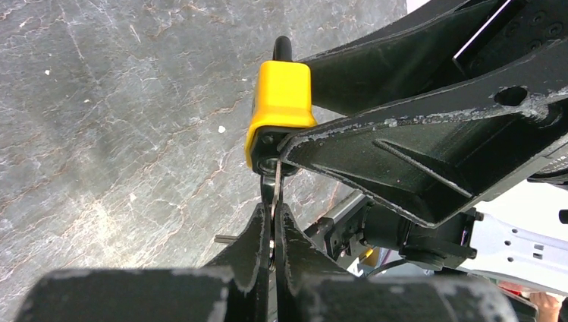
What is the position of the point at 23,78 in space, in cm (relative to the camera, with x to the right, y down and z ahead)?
(-15.2, -4.8, 18.8)

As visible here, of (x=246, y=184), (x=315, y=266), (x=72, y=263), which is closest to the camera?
(x=315, y=266)

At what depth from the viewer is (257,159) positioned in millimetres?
141

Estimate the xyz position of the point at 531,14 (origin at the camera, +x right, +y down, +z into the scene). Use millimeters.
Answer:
(103, -61, 139)

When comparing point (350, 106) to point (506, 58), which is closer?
point (506, 58)

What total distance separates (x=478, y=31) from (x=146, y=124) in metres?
0.216

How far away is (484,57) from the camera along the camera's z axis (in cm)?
15.4

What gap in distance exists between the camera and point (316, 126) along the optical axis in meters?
0.127

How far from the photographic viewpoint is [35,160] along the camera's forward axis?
7.64 inches

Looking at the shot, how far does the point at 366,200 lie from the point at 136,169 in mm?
342

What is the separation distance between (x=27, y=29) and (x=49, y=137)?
0.206 ft

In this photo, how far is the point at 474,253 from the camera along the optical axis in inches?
14.54

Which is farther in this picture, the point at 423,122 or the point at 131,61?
the point at 131,61

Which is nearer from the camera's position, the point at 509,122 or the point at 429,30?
the point at 509,122

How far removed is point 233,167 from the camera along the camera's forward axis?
31.1cm

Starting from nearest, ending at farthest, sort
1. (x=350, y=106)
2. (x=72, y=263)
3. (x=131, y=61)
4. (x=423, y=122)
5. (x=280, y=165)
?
(x=423, y=122), (x=280, y=165), (x=350, y=106), (x=72, y=263), (x=131, y=61)

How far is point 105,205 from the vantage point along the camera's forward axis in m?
0.225

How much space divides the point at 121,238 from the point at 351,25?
15.40 inches

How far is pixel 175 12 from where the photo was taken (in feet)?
0.848

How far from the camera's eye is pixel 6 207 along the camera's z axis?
0.605ft

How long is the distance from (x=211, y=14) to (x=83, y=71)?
4.73 inches

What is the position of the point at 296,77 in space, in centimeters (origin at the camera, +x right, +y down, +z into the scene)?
(0.5, -3.5, 14.0)

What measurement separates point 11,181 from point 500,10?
268 mm
